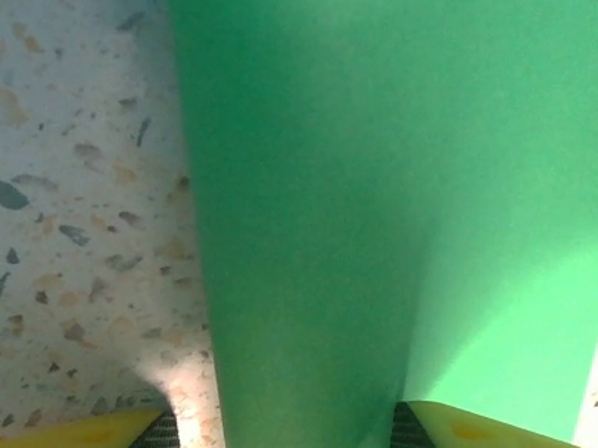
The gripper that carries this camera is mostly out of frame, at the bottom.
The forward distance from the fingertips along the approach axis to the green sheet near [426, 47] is 1.1 cm.
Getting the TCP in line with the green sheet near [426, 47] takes 1.9 cm right and 5.8 cm up.
